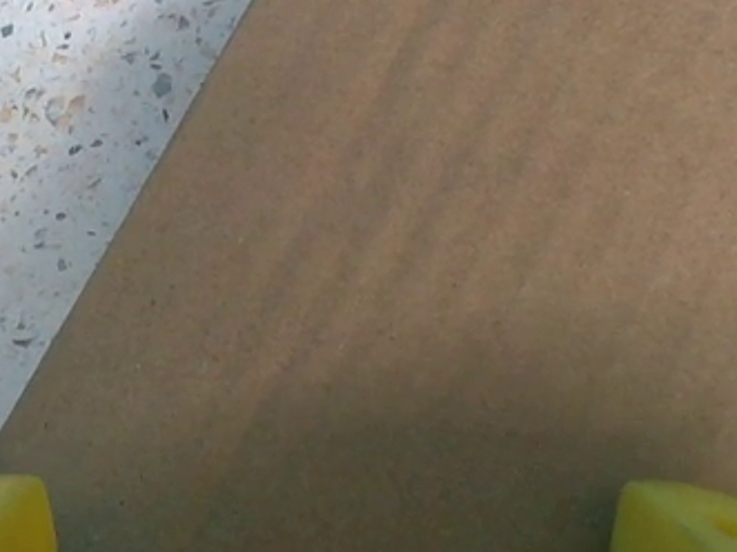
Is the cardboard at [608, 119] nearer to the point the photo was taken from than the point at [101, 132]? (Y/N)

Y

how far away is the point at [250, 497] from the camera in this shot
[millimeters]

105 millimeters

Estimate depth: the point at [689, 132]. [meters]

0.108 meters

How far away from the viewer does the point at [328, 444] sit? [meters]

0.105 meters

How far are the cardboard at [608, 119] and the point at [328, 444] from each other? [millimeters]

53 millimeters

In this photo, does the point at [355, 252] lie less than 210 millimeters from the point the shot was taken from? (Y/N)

Y

